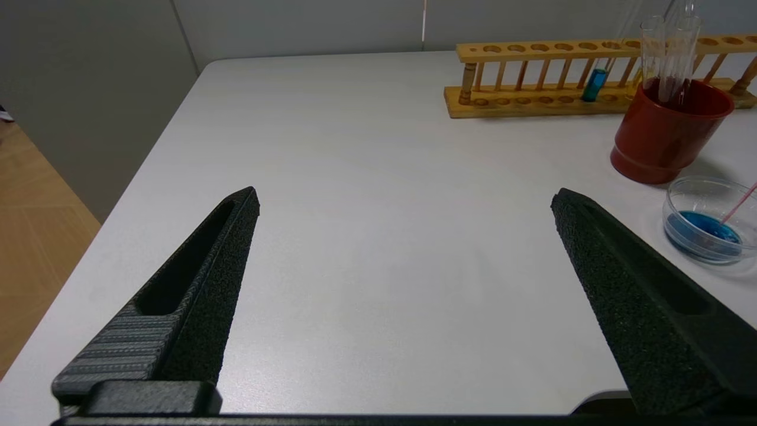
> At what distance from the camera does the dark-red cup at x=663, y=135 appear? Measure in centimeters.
The distance between the lens and the dark-red cup at x=663, y=135 is 32.4 centimeters.
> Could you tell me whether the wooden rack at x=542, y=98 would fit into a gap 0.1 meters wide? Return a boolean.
True
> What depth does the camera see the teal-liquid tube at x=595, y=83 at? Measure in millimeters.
From the lens, the teal-liquid tube at x=595, y=83 is about 430 millimeters away.
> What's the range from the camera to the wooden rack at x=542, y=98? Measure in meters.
The range from the camera to the wooden rack at x=542, y=98 is 0.445 meters.
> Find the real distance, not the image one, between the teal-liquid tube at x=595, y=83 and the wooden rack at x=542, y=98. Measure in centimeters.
The teal-liquid tube at x=595, y=83 and the wooden rack at x=542, y=98 are 5.7 centimeters apart.
